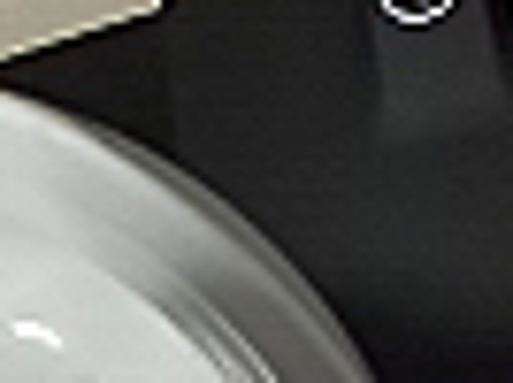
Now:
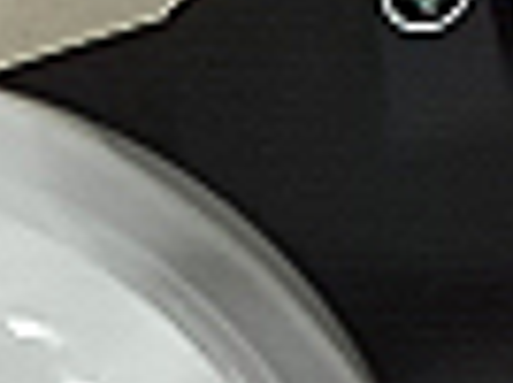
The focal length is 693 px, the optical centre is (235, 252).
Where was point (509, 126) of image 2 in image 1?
[501, 118]
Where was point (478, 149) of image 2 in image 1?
[471, 141]
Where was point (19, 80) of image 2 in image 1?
[13, 75]
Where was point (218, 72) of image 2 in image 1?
[210, 65]
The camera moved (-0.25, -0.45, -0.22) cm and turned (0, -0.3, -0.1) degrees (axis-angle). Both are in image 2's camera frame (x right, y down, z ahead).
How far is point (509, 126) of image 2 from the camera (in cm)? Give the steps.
Same point in image 1: (501, 118)
Lens distortion: small
Without the rotation = (501, 118) rotated by (0, 0.3, 0.1) degrees = (505, 118)
Disparity in y = 118 − 126 = -8 px, too small to triangulate
Estimated depth ≈ 39.2 cm
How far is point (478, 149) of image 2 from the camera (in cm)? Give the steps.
Same point in image 1: (471, 141)
Lens distortion: small
Without the rotation = (471, 141) rotated by (0, 0.3, 0.1) degrees = (475, 141)
Disparity in y = 141 − 149 = -8 px, too small to triangulate
Estimated depth ≈ 39.5 cm
